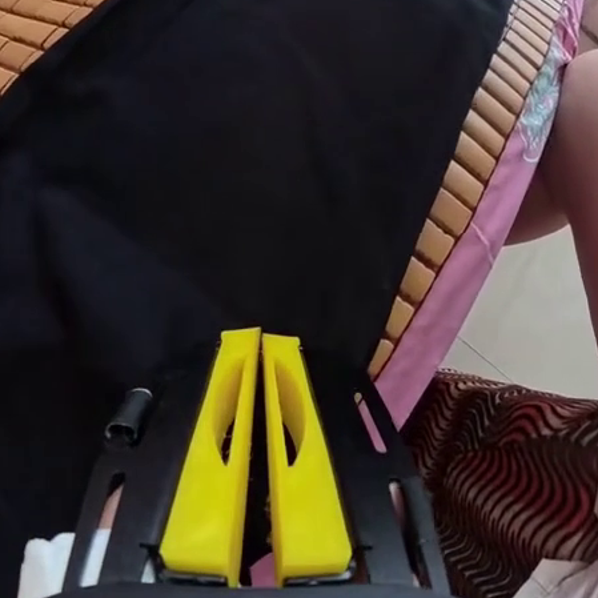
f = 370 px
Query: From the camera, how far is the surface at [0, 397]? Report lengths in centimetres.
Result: 15.1 centimetres
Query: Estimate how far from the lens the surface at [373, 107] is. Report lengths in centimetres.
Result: 20.5 centimetres
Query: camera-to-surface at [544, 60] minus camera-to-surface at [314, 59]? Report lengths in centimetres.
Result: 5.2 centimetres
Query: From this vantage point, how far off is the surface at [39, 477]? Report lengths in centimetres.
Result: 14.9 centimetres
